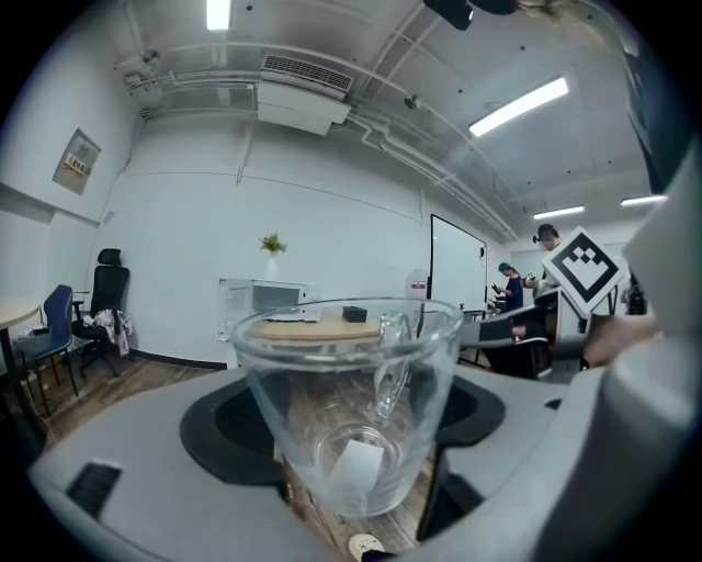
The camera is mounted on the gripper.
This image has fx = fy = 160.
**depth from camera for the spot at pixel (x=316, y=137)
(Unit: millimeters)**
Roughly 1879 millimeters

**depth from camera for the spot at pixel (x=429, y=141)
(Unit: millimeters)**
Roughly 1969 millimeters

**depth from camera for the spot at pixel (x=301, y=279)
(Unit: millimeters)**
Roughly 1799 millimeters

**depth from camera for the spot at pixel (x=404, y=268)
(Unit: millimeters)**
Roughly 2384 millimeters

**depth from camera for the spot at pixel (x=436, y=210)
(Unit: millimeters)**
Roughly 2754 millimeters

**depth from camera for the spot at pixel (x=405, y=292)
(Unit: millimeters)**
Roughly 2371 millimeters

